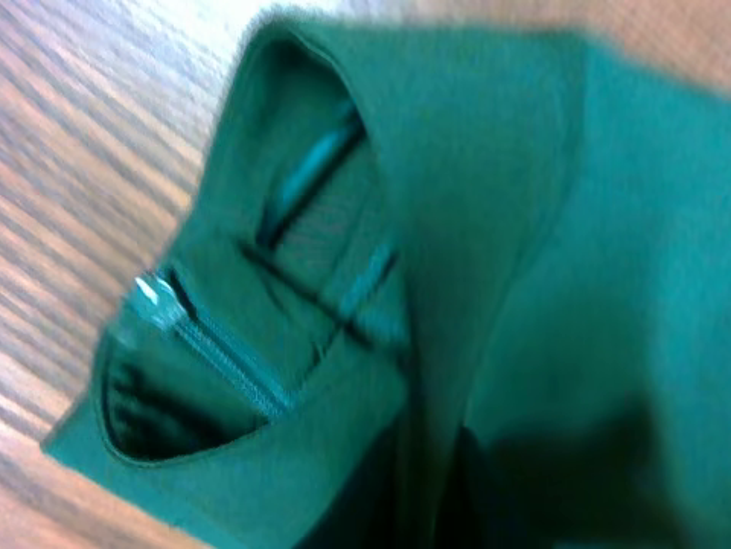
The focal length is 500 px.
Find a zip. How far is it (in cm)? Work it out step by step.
Location: (160, 305)
Opposite edges: (136, 278), (281, 415)
Apparent size = sqrt((281 - 136)**2 + (415 - 278)**2) = 199 px
True size ~ 5.2 cm
Depth = focal length * true size / apparent size = 500 * 5.2 / 199 = 13.1 cm
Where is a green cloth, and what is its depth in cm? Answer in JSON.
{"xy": [648, 284], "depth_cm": 13.6}
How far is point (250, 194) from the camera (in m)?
0.12
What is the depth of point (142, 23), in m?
0.11
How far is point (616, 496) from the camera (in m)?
0.16
